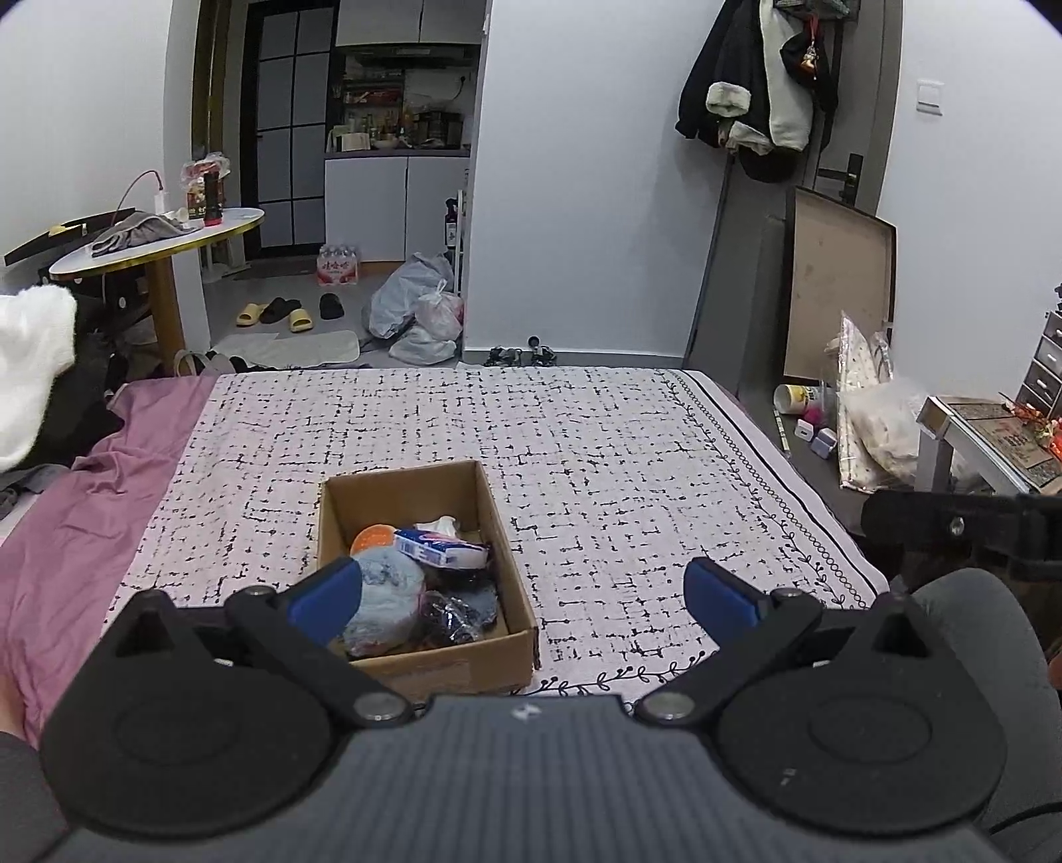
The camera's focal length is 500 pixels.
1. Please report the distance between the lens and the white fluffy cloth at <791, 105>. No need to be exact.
Around 98 centimetres
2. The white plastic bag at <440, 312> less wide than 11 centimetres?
No
